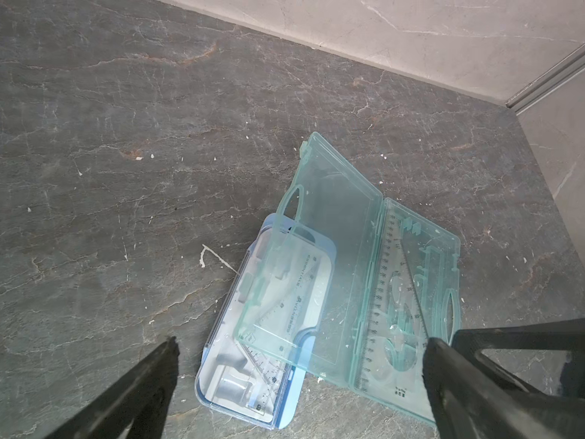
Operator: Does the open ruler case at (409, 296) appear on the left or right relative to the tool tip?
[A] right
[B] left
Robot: A
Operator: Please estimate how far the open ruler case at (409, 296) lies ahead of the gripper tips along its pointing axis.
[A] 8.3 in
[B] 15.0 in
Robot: A
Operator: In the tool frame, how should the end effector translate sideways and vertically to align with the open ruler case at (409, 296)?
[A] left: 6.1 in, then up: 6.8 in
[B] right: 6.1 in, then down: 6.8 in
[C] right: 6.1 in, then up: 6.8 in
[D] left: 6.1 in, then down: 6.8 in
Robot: B
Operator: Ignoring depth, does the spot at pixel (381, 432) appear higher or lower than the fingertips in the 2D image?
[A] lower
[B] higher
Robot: A
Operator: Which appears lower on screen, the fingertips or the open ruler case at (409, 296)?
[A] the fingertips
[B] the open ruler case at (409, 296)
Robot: A
